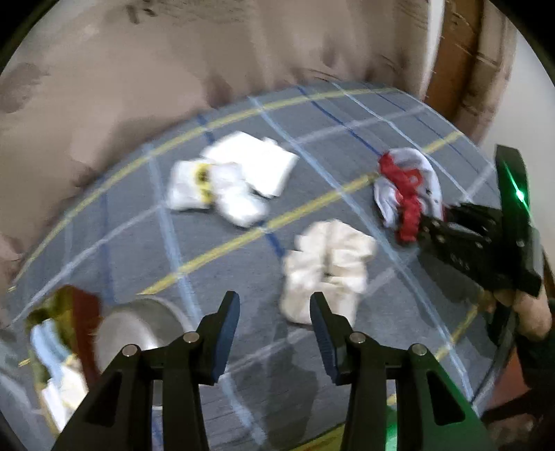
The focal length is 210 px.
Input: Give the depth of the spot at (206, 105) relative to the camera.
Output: about 31.8 cm
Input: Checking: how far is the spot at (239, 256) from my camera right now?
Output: about 21.5 cm
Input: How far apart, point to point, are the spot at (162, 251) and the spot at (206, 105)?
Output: about 27.3 cm
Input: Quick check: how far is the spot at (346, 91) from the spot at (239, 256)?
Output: about 43.7 cm
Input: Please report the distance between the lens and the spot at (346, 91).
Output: about 37.9 cm
